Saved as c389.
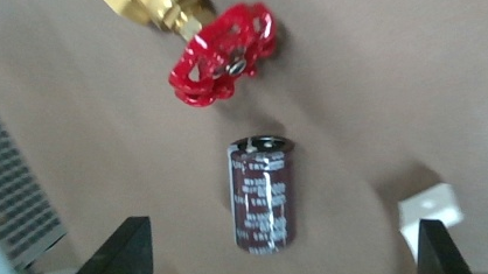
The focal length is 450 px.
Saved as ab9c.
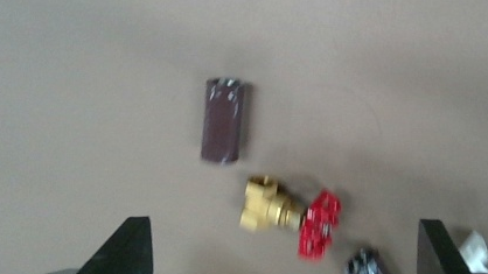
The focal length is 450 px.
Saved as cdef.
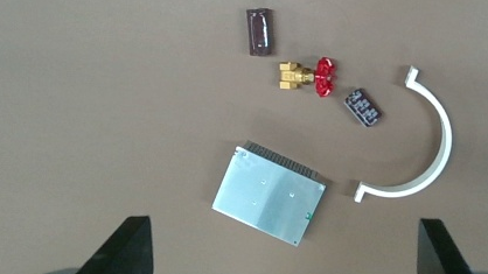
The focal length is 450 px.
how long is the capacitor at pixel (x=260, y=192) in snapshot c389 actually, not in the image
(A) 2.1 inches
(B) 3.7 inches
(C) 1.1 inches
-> (A)
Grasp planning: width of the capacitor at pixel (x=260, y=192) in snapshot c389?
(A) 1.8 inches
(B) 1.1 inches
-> (B)
